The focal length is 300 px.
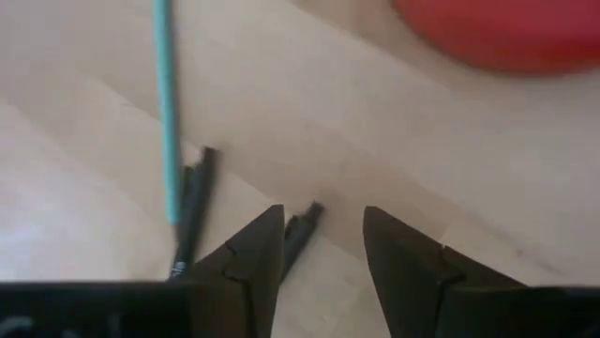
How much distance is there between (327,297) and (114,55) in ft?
0.627

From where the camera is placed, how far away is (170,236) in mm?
177

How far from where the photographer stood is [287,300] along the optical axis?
0.523 ft

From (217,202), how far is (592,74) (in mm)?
184

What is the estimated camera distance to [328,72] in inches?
6.08

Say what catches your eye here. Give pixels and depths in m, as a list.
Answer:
- pencil (168,103): 0.176 m

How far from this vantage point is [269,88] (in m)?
0.162

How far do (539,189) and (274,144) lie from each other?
0.407 ft

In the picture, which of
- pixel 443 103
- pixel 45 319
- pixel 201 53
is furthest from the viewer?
pixel 201 53

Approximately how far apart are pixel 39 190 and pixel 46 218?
0.064 feet

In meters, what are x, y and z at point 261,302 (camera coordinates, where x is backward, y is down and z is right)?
(-0.065, 0.029, -0.008)

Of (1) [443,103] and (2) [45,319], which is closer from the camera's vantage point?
(2) [45,319]

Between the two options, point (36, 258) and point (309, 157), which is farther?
point (36, 258)

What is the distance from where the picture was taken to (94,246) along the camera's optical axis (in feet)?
0.625

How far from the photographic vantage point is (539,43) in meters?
0.124

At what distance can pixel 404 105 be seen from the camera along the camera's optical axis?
14.5 centimetres

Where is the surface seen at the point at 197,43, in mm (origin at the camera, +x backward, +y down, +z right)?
(-173, -71, -58)

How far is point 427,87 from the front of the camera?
0.469ft
